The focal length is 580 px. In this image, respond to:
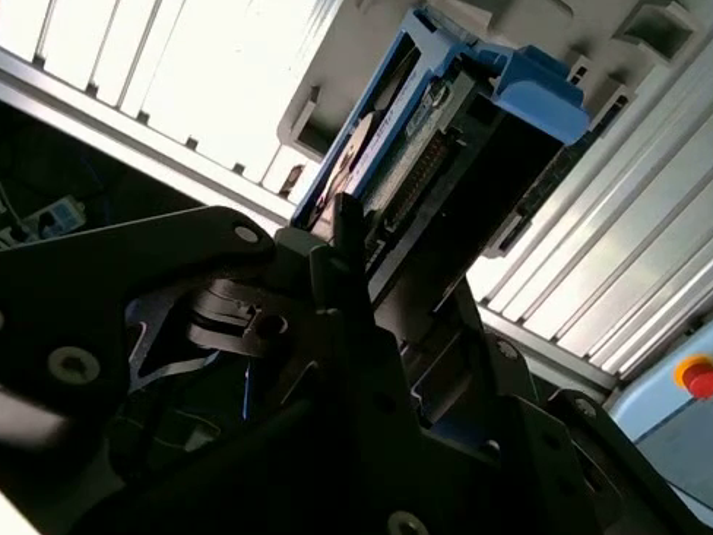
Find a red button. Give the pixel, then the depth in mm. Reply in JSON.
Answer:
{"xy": [702, 377], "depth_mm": 488}

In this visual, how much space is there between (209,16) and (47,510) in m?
0.40

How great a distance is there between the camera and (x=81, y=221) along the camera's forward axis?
132.9cm

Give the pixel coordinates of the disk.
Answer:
[455, 110]

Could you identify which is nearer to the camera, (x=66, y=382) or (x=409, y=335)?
(x=66, y=382)

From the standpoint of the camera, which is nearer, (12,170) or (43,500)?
(43,500)

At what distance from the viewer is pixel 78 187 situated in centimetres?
129.8

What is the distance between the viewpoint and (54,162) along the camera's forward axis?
1.27 meters

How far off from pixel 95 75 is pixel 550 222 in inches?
14.39

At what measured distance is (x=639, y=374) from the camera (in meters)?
0.55

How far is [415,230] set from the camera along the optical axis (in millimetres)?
137

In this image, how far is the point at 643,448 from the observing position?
550 mm

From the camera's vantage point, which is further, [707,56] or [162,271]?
[707,56]

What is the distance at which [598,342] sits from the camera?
0.53m

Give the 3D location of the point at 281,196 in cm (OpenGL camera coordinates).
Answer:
(-6.0, 5.6, -46.2)

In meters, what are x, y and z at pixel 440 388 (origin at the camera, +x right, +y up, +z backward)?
(0.019, -0.027, -0.127)

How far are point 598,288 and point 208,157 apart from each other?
345mm

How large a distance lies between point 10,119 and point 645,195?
1258 millimetres

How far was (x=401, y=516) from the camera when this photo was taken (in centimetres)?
6.9
